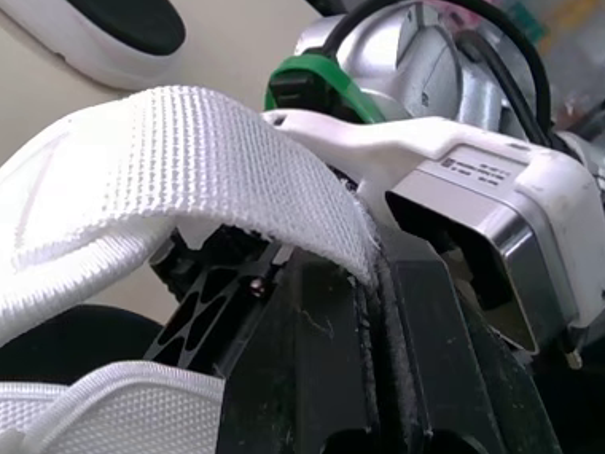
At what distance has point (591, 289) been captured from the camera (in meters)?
0.140

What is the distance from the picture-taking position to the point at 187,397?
0.398 feet

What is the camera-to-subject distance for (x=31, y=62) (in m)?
0.258

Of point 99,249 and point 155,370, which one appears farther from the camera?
point 155,370

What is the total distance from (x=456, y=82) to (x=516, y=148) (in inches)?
3.61

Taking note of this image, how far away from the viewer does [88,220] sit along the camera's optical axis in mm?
64

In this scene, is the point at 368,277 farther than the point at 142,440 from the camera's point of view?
No

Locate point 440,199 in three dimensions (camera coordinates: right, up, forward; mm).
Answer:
(30, 6, 139)

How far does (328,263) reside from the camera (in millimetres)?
79

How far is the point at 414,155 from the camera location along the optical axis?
155 millimetres

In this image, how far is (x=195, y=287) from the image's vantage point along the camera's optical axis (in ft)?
0.522

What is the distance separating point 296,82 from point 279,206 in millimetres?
119

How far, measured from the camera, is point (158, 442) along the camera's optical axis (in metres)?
0.114

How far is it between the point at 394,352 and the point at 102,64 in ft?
0.810

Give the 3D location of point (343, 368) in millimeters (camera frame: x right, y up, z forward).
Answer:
(4, -14, 64)

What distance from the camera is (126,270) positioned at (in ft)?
0.215

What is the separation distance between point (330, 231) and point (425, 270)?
0.50 inches

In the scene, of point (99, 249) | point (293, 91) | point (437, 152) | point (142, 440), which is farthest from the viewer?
point (293, 91)

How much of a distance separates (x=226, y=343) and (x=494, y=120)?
13.7cm

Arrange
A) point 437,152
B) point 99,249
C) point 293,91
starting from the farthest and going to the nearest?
point 293,91
point 437,152
point 99,249

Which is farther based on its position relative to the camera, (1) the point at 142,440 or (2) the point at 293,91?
(2) the point at 293,91

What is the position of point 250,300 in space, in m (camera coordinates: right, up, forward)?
(-0.013, -0.018, 0.153)
